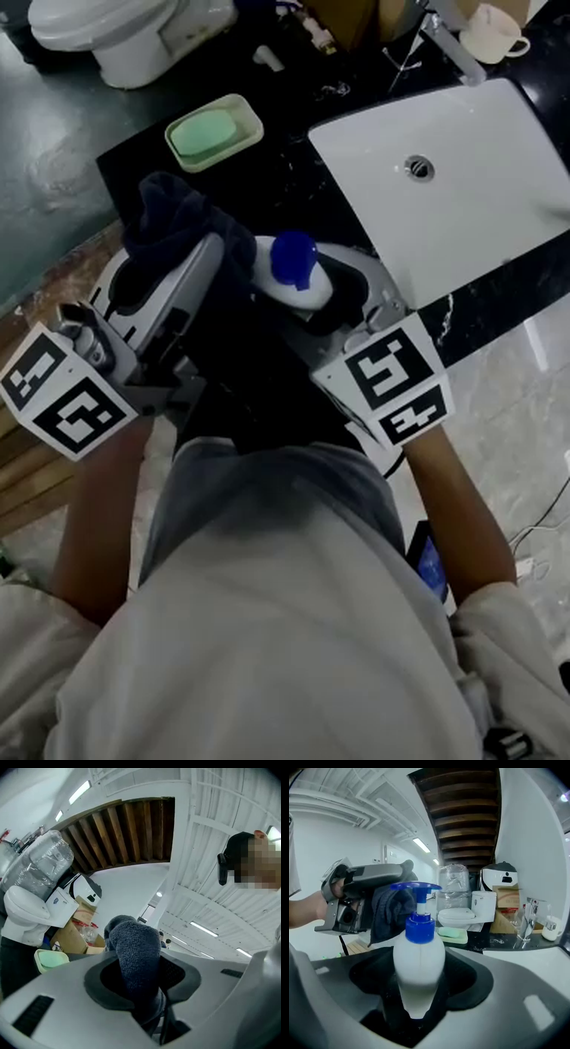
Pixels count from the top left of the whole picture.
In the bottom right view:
Which is closer to the camera if you compare the spot at pixel (x=427, y=966) and the spot at pixel (x=474, y=880)?
The spot at pixel (x=427, y=966)
Is it the case that the spot at pixel (x=488, y=945) is closer to the camera than the soap dispenser at (x=418, y=968)? Write 1 for yes and 0 for no.
0
I'm wondering how far the soap dispenser at (x=418, y=968) is from the spot at pixel (x=426, y=953). In centimeters, please.
1.6 cm
Guess how far the spot at pixel (x=441, y=937) is from the lens. In centimeters, please.
31.1 cm
How distant is the spot at pixel (x=474, y=880) from the spot at pixel (x=458, y=875)? In centimeters, please.
82.9 cm
